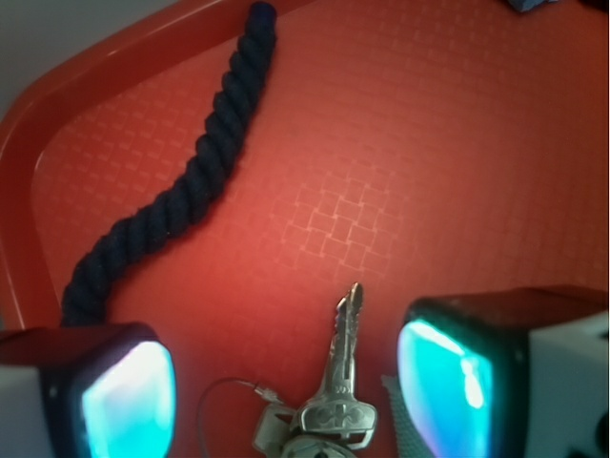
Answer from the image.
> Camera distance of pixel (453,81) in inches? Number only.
5
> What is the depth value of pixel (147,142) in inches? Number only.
6
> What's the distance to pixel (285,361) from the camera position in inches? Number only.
5
